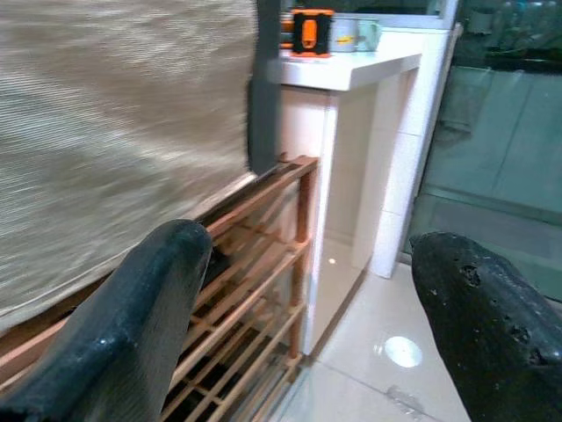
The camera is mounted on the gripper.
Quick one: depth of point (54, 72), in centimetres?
24.6 cm
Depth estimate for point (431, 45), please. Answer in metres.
0.926 m
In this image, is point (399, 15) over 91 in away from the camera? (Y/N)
N
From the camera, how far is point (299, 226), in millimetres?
727 mm
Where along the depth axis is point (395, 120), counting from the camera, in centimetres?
96.8 cm
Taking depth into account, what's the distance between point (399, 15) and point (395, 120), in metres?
0.273 m
